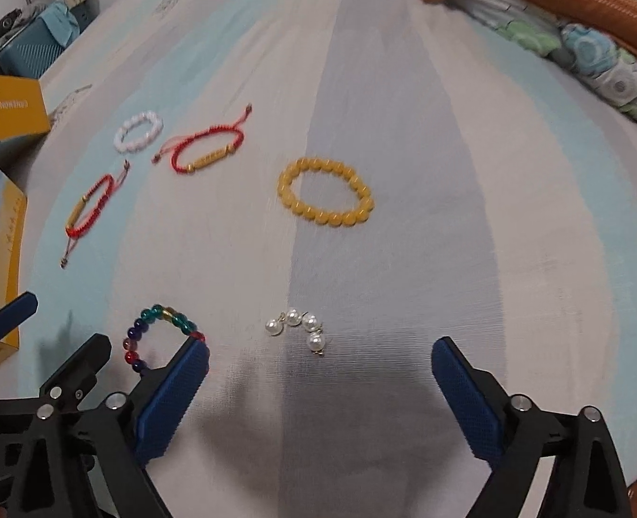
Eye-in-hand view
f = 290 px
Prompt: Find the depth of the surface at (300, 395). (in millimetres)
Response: 162 millimetres

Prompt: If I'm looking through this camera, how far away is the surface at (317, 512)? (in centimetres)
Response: 13.1 centimetres

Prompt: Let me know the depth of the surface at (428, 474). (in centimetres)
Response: 13.7 centimetres

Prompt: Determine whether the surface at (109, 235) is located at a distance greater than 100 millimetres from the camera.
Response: Yes

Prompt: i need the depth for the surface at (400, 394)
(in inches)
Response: 6.3 inches

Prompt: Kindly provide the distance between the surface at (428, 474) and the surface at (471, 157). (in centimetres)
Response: 25.7 centimetres

